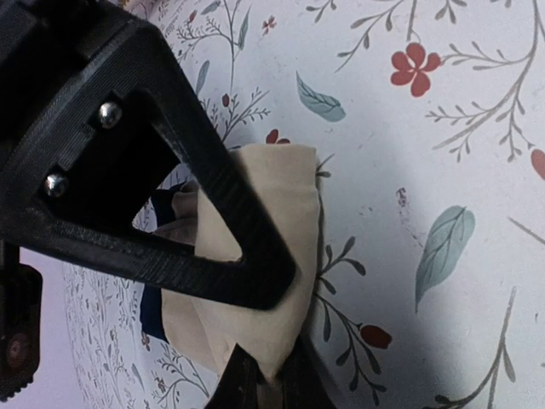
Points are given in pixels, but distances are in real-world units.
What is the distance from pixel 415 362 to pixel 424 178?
0.180ft

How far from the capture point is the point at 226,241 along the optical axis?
0.080 meters

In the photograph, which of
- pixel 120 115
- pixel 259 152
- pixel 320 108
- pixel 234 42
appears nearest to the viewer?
pixel 120 115

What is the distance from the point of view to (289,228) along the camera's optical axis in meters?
0.082

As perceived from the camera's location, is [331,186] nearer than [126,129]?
No

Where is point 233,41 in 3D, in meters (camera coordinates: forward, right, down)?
(0.145, -0.020, -0.088)

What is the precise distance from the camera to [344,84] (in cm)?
9.6

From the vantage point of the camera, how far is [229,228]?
71 millimetres

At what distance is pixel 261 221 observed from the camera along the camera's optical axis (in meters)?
0.073

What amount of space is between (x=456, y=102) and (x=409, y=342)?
0.236 feet

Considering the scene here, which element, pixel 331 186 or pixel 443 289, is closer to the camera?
pixel 443 289

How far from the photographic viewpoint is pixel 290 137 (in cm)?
11.1

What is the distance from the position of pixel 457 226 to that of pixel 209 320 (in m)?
0.081

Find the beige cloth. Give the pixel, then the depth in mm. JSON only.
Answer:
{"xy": [281, 196], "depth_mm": 82}

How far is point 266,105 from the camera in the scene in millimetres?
122

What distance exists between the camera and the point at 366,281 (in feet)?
0.277

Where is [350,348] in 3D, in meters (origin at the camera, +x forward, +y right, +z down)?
(0.085, 0.026, 0.049)

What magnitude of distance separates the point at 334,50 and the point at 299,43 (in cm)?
2.0
